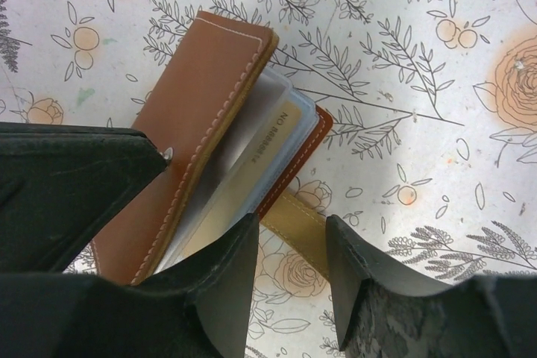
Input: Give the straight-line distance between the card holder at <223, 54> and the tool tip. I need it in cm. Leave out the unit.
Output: 7.9
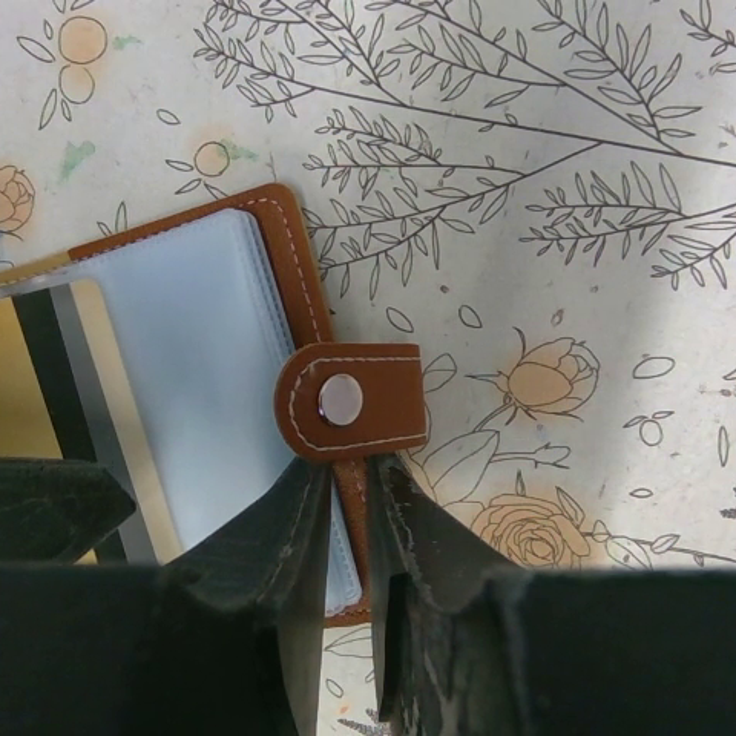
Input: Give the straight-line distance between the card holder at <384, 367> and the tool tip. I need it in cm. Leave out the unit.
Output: 2.5
